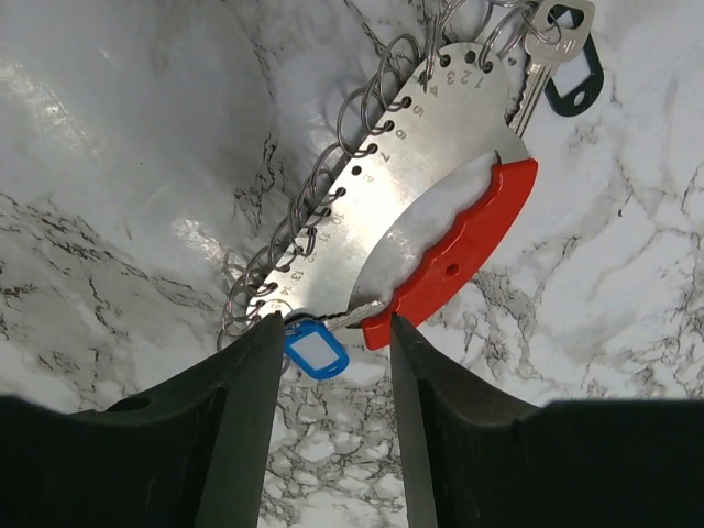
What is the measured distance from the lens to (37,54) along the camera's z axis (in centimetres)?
11.9

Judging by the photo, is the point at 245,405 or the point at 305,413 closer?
the point at 245,405

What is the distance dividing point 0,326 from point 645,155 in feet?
0.94

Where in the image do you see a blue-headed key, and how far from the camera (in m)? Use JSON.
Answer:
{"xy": [317, 351], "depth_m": 0.210}

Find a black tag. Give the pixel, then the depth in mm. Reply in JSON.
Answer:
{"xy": [575, 78], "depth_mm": 167}

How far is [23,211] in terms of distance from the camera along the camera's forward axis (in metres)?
0.14

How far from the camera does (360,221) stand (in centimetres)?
17.6

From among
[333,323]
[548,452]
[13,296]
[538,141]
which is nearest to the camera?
[548,452]

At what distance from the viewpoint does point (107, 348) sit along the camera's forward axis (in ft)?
0.60

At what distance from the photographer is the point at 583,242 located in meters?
0.23

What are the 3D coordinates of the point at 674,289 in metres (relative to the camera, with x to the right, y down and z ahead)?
(0.208, 0.013, 0.278)

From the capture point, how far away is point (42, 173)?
0.14 metres

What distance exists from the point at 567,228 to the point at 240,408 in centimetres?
19.0

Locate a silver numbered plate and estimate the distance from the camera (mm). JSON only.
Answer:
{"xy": [407, 187], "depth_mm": 173}

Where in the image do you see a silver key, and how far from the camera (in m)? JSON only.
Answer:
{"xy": [547, 40], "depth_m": 0.151}

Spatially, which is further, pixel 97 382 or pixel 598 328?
pixel 598 328

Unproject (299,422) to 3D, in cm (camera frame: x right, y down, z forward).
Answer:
(-3.2, 9.0, 25.0)

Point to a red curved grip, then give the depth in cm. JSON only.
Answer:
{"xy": [462, 252], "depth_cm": 19.9}

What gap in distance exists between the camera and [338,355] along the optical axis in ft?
0.71

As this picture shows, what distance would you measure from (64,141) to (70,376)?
10.7cm

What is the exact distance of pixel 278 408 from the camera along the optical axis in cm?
23.8

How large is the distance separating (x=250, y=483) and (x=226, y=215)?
9.8 centimetres
